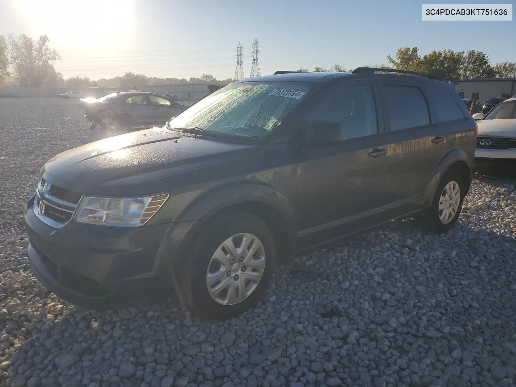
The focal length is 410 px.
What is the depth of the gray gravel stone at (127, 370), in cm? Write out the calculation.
Opposite edges: (118, 370), (136, 370)
Physical span ≈ 11.0 cm
Span in the image = 136 − 118 = 18 px
Distance from the camera = focal length × physical span ÷ span in the image = 410 × 11.0 ÷ 18 = 250.6 cm
